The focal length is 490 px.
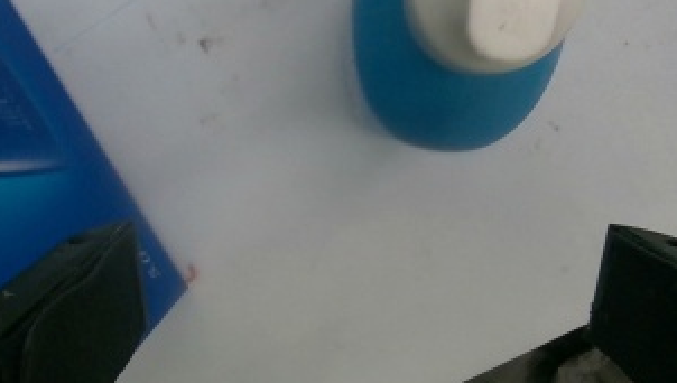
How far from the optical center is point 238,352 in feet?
1.005

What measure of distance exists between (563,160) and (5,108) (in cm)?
29.1

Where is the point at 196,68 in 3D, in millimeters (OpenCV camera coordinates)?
(-81, -70, 276)

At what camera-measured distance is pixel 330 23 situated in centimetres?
27.3

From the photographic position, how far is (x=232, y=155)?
0.285 meters

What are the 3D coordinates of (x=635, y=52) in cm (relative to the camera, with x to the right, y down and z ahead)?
(16.4, -7.7, 27.8)

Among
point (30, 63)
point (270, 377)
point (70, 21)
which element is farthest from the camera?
point (270, 377)

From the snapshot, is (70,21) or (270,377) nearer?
(70,21)

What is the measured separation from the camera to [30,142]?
0.716ft

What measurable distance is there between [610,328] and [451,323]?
221 millimetres

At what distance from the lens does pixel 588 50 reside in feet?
0.909

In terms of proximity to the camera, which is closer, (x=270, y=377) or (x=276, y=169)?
(x=276, y=169)

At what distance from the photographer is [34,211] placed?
7.82 inches

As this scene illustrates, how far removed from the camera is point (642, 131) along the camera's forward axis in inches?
11.24

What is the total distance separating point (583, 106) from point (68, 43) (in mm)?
295

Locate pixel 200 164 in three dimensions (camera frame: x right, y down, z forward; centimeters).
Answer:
(-8.2, -1.6, 28.5)

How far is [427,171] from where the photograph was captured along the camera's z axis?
288 millimetres

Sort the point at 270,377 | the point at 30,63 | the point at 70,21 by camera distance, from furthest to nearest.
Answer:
1. the point at 270,377
2. the point at 70,21
3. the point at 30,63

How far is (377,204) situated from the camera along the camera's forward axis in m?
0.291

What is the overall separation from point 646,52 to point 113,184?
1.011ft

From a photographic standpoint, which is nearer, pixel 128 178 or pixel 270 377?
pixel 128 178

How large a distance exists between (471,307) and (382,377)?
0.239ft

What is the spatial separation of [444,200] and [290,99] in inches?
4.25
